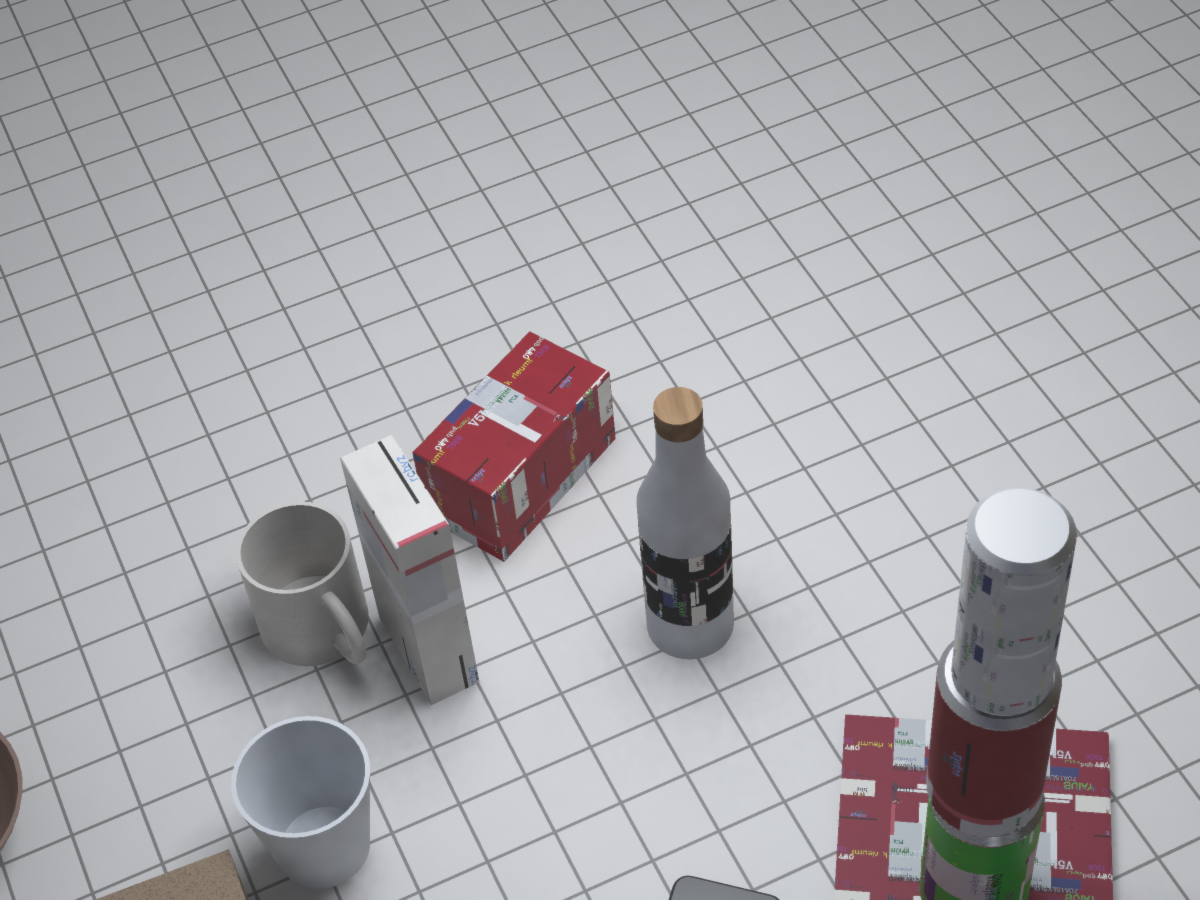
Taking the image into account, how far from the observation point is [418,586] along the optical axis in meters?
1.390

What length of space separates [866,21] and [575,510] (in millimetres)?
573

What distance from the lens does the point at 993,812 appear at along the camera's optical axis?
1.228 metres

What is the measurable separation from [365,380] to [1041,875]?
631 millimetres

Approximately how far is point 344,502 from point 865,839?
0.460 metres

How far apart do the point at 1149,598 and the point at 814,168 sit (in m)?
0.479

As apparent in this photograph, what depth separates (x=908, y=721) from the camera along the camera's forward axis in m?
1.447

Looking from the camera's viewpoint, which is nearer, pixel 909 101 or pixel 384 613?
pixel 384 613

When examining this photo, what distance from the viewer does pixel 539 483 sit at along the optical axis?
1552 millimetres

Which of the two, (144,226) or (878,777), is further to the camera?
(144,226)

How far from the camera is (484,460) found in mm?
1522

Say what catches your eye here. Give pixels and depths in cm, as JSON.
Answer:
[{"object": "box", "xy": [517, 444], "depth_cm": 152.9}, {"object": "mug", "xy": [301, 561], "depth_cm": 154.5}]

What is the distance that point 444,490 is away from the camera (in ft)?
5.057

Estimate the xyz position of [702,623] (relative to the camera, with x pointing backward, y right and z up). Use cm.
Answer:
(-146.9, 6.8, -11.5)

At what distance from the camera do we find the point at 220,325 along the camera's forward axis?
172.4 cm

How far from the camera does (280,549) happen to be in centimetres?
152.6

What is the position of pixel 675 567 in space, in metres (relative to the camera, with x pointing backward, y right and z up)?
(-1.419, 0.048, -0.075)

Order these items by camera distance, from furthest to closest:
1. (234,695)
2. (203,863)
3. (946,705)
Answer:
(234,695), (203,863), (946,705)
